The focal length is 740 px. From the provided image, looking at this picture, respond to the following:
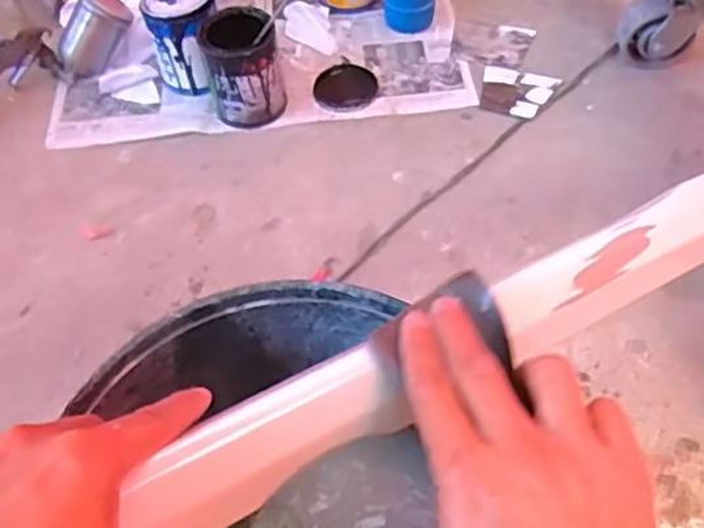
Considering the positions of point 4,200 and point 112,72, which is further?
point 112,72

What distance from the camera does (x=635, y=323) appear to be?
84.0 cm

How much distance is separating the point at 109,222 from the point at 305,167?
0.269 meters

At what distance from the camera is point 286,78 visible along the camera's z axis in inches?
44.12

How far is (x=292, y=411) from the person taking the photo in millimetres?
330

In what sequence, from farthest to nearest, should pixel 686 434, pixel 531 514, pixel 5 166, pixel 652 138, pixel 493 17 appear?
pixel 493 17 > pixel 5 166 > pixel 652 138 > pixel 686 434 > pixel 531 514

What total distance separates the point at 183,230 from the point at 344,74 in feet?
1.167

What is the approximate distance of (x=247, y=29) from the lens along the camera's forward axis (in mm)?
994

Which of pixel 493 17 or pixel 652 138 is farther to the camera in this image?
pixel 493 17

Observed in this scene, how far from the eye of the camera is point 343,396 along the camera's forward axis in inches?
13.35

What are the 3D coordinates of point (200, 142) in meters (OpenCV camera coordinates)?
(-0.217, -0.173, 1.057)

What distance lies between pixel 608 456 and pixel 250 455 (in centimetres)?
14.9

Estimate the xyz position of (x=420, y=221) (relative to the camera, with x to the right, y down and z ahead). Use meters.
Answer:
(0.086, -0.053, 0.928)

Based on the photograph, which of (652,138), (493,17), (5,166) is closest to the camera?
(652,138)

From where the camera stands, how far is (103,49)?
111.1 cm

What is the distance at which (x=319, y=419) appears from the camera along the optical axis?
0.336 metres

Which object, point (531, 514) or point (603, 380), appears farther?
point (603, 380)

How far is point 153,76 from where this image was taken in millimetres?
1132

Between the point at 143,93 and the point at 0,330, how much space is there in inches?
16.69

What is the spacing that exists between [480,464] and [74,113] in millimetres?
999

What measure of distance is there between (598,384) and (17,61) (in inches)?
36.85

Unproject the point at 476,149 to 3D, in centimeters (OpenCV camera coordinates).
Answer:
(16.9, -15.7, 101.1)

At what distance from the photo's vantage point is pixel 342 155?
3.294ft
